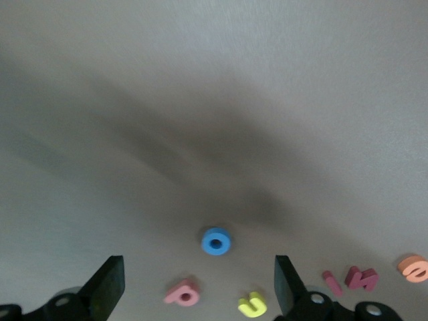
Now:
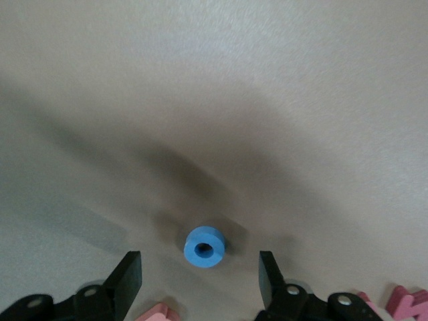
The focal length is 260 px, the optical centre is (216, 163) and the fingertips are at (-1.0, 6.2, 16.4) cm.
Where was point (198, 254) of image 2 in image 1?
[211, 246]
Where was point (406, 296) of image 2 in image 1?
[357, 273]
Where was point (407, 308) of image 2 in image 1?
[358, 281]
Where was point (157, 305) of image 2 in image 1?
[184, 280]
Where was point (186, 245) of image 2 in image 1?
[202, 241]
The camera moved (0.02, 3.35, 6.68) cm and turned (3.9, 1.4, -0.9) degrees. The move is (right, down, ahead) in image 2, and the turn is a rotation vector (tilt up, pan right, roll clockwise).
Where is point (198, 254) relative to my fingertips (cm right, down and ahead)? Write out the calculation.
In image 1: (211, 246)
Lens distortion: small
Without the rotation = (211, 246) rotated by (-3.9, -1.4, 0.9) degrees = (203, 266)
Parallax in y = 266 - 254 = 12 px
Pixels from centre = 266 - 163 = 103 px
Depth = (focal length × move down - pixels from centre × move ahead) / parallax = (260 × 3.35 - 103 × 6.68) / 12 = (871 - 688.04) / 12 = 182.96 / 12 = 15.2 cm
Right of the camera = (x - centre x) × depth / focal length = (198 - 216) × 15.2 / 260 = -1.1 cm
Down from the camera = (y - centre y) × depth / focal length = (254 - 163) × 15.2 / 260 = 5.3 cm
From the fingertips = (right, down, depth) - fingertips = (-1.1, 5.3, 15.2) - (-1.0, 6.2, 16.4) = (-0.1, -0.9, -1.2) cm
Between the fingers? yes
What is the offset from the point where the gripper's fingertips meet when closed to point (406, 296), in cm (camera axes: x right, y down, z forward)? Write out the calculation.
In image 1: (357, 273)
Lens distortion: small
Without the rotation = (357, 273) rotated by (-3.9, -1.4, 0.9) degrees = (351, 295)
Parallax in x = 351 - 406 = -55 px
Pixels from centre = 351 - 216 = 135 px
Depth = (focal length × move right - pixels from centre × move ahead) / parallax = (260 × 0.02 - 135 × 6.68) / (-55) = (5.2 - 901.8) / (-55) = -896.6 / (-55) = 16.3 cm
Right of the camera = (x - centre x) × depth / focal length = (406 - 216) × 16.3 / 260 = 11.9 cm
Down from the camera = (y - centre y) × depth / focal length = (296 - 163) × 16.3 / 260 = 8.3 cm
From the fingertips = (right, down, depth) - fingertips = (11.9, 8.3, 16.3) - (-1.0, 6.2, 16.4) = (12.9, 2.1, -0.1) cm
Between the fingers? no
